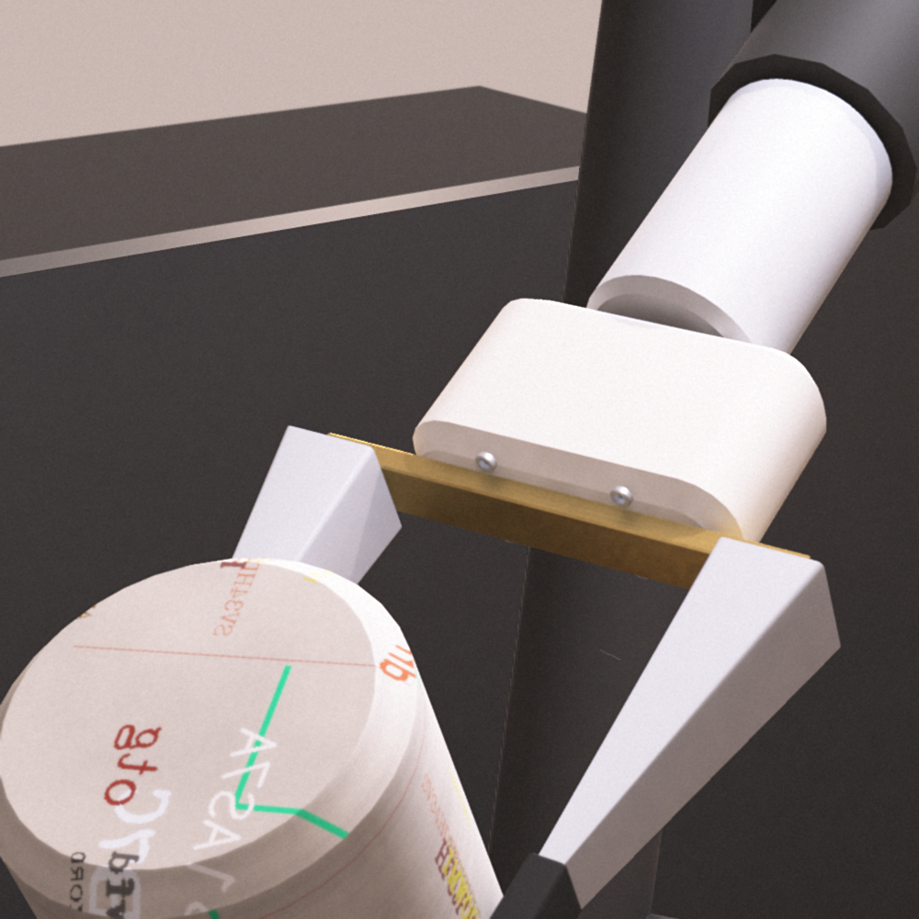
What's the depth of the point at (273, 378) in this frame?

1184 millimetres.

What's the as-the-crow-flies distance from the point at (273, 378) to the point at (708, 599)?

654 millimetres.

Give me the depth of the point at (572, 112).

6918 millimetres.

Are the camera and the point at (708, 599) separated by more than 700 millimetres?

No.

